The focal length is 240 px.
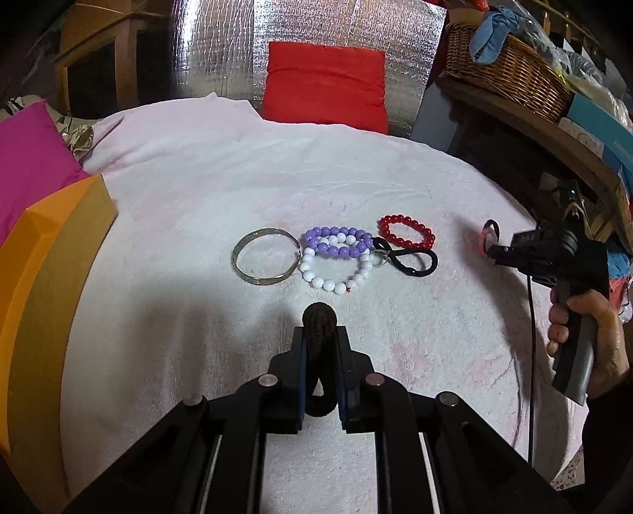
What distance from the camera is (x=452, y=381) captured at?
6.06 inches

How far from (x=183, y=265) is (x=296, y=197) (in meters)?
0.150

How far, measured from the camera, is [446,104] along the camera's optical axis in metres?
0.756

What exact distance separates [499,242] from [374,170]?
23.5 centimetres

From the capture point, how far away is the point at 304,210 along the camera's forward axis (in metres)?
0.262

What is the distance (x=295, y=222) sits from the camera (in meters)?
0.248

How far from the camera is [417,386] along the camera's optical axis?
151mm

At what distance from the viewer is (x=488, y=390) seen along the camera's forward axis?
14.8cm

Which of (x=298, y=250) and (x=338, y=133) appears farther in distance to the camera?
(x=338, y=133)

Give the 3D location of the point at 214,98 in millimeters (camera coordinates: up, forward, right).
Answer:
(423, 446, -249)

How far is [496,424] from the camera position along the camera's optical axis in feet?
0.418

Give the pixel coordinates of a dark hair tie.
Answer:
(319, 316)

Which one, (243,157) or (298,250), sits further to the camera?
(243,157)

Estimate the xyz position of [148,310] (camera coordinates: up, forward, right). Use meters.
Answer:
(-0.032, 0.164, -0.138)

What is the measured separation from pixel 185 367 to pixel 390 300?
16.9 centimetres

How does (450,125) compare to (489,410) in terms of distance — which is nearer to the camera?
(489,410)

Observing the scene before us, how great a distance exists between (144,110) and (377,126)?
2.239ft

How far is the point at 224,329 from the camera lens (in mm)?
166
